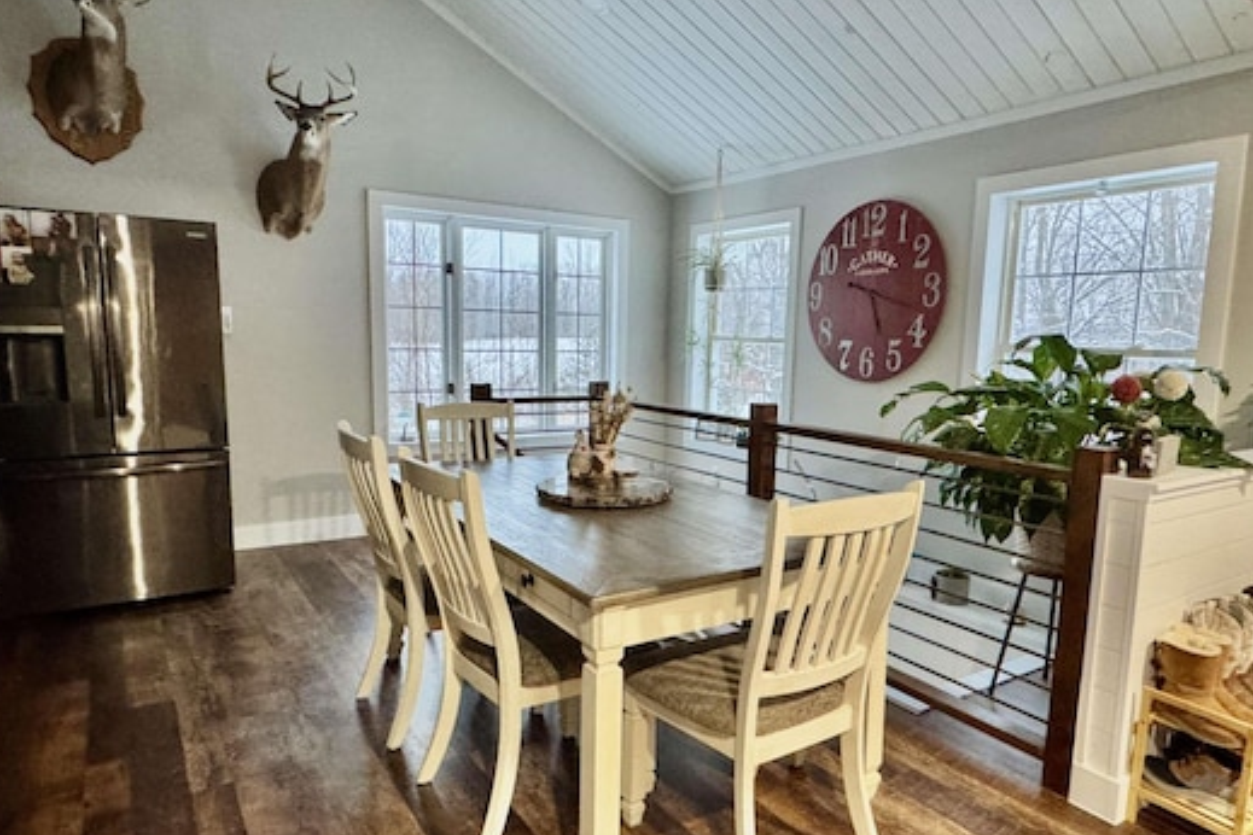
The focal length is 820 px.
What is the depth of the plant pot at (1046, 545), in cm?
292.4
